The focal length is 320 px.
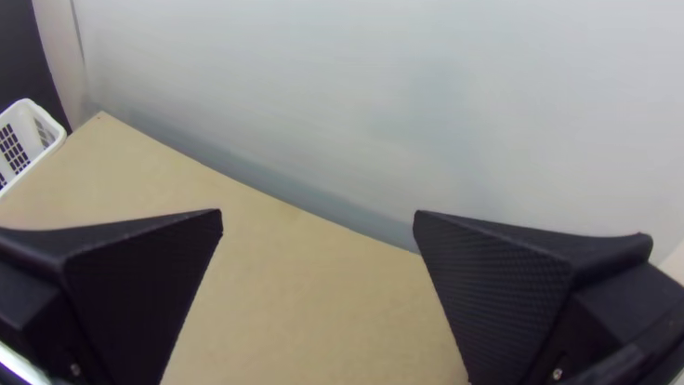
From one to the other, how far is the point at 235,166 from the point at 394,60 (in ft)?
1.661

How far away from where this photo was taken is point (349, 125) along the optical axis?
0.564 meters

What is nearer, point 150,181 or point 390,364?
point 390,364

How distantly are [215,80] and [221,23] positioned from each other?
13.9 centimetres

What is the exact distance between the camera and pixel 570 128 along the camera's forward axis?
1.331 feet

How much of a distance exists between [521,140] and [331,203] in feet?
1.417

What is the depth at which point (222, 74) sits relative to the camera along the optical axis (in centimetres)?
59.2

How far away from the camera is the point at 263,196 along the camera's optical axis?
579 mm

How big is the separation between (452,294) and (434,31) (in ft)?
1.330

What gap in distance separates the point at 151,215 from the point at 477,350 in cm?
57.0

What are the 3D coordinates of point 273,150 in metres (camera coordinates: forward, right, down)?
(0.685, -0.149, -0.091)

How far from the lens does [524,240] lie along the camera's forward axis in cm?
6.0

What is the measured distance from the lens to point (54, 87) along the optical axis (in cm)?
108.0

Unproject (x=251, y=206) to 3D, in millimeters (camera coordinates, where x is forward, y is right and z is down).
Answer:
(558, -161, 29)

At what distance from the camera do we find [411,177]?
1.951 ft

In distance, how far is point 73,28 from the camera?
69.5 cm

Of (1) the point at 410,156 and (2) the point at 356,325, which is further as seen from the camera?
(1) the point at 410,156

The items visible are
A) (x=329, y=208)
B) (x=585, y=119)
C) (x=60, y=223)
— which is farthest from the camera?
(x=329, y=208)

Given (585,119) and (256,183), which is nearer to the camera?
(585,119)

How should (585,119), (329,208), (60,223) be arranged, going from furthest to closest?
(329,208) > (60,223) > (585,119)

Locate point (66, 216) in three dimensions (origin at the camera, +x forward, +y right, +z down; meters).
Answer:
(0.451, -0.529, 0.076)

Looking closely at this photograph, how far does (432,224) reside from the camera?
101 millimetres

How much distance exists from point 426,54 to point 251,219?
0.393 metres
